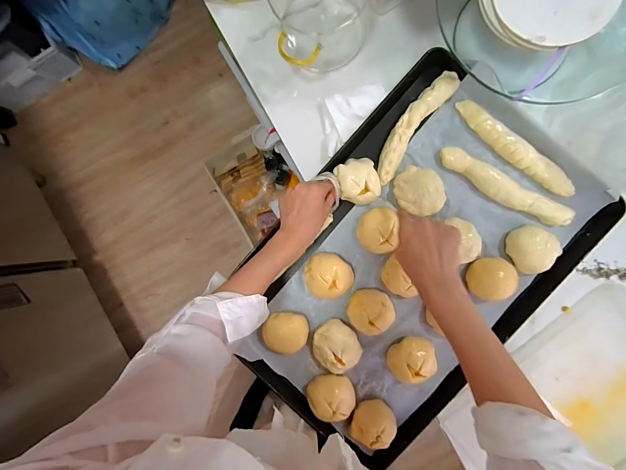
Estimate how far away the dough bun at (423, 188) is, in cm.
51.1
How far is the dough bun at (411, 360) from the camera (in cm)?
51.0
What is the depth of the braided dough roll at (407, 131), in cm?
51.8
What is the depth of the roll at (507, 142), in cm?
50.4
